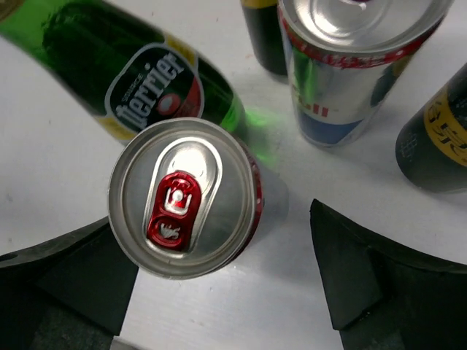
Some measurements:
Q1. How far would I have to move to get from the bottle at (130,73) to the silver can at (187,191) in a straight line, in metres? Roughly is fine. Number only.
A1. 0.05

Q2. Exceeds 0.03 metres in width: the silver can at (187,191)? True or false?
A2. true

